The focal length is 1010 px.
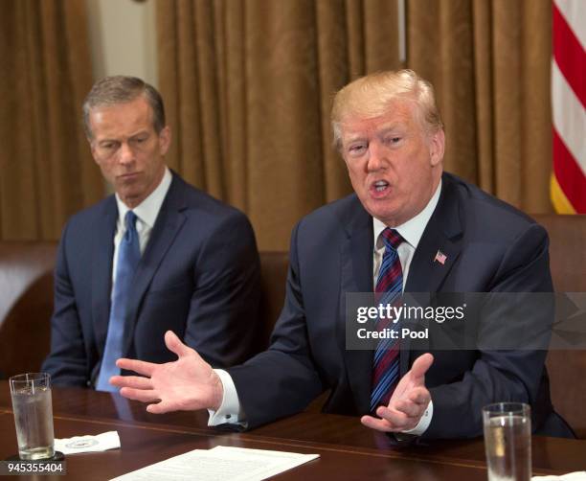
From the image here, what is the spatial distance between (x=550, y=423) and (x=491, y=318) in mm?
355

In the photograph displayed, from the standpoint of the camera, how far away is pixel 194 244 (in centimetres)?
340

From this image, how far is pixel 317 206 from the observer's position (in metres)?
4.21

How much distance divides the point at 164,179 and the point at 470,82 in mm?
1203

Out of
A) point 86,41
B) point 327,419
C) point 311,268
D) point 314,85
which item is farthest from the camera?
point 86,41

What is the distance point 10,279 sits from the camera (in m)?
4.00

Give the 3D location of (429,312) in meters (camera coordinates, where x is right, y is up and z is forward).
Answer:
(0.34, -0.18, 2.49)

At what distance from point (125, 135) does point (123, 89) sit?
0.54 feet

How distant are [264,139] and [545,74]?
1.22m

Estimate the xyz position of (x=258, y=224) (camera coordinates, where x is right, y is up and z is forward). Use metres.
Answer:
(-0.15, 0.07, 4.29)

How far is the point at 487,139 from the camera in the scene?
3.74m

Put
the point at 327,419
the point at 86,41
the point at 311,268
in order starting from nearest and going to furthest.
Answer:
the point at 327,419 → the point at 311,268 → the point at 86,41

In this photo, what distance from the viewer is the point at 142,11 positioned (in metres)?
4.83

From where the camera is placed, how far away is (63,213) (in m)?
5.02

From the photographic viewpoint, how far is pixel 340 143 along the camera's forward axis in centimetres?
266

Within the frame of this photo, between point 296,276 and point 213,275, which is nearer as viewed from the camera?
point 296,276

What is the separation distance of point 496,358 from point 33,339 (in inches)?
89.0

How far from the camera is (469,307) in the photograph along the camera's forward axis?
2451 mm

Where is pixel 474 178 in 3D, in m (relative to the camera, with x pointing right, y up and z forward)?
(0.69, 0.24, 3.85)

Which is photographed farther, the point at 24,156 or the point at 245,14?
the point at 24,156

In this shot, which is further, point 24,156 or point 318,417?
point 24,156

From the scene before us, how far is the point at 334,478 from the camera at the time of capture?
1787 mm

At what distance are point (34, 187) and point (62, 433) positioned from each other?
122 inches
